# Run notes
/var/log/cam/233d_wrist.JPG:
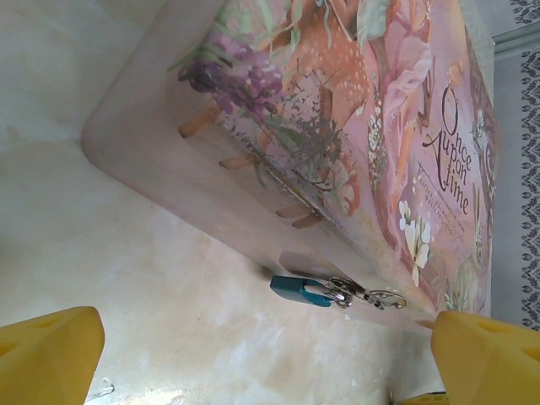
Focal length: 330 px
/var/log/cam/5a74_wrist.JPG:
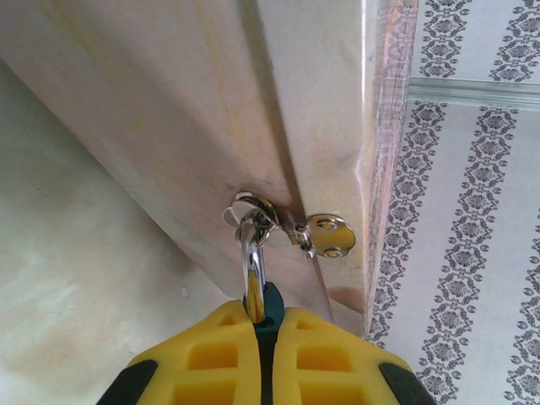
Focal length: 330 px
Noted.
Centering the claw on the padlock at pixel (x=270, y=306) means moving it 0.1 centimetres right and 1.1 centimetres up.
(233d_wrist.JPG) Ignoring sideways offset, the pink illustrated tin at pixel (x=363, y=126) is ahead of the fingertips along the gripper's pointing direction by 4.3 centimetres.
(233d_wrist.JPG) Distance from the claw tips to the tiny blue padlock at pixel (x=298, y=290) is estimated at 7.6 centimetres.
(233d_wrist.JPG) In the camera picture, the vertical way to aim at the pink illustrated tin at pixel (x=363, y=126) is up.
